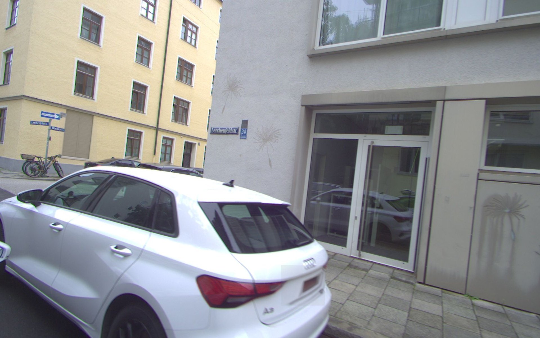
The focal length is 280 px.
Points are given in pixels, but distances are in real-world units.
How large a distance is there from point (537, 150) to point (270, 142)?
690 cm

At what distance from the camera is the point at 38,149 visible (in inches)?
609

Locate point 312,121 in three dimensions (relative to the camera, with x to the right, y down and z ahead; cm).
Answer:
(89, -113, 597)

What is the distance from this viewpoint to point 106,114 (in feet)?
60.0

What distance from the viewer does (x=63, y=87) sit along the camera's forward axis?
16158 millimetres

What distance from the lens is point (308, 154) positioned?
5.98 metres

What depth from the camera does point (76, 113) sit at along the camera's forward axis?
16850mm

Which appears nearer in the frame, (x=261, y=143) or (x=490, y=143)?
(x=490, y=143)

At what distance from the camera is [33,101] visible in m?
14.8

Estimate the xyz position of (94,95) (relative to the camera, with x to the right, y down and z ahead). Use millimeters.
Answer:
(-11279, -4988, 17657)

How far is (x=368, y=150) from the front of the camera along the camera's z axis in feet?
17.7

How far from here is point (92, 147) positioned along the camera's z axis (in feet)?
58.4

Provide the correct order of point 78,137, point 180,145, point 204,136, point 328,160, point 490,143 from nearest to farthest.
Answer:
point 490,143
point 328,160
point 78,137
point 180,145
point 204,136

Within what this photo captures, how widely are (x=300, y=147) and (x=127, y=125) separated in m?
17.8

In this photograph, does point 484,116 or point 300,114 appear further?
point 300,114

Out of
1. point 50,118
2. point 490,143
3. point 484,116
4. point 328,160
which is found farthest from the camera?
point 50,118

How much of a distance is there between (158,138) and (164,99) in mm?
2984

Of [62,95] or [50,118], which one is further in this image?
[62,95]

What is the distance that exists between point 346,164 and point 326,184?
1.61 meters

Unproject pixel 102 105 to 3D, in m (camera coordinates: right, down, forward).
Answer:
(-10.97, -4.43, 18.03)

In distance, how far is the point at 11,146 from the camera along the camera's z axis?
15146 mm

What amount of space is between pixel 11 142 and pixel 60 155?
2.24m

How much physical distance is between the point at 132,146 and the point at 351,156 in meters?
17.3
